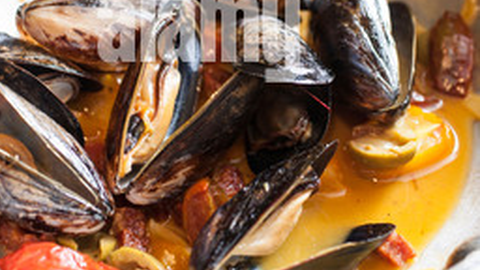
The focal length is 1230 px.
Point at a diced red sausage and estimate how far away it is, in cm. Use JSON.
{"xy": [197, 209], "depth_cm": 38.8}
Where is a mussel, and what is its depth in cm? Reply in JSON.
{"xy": [154, 90], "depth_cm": 39.7}
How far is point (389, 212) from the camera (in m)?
0.401
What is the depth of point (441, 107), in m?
0.431
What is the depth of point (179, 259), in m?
0.387
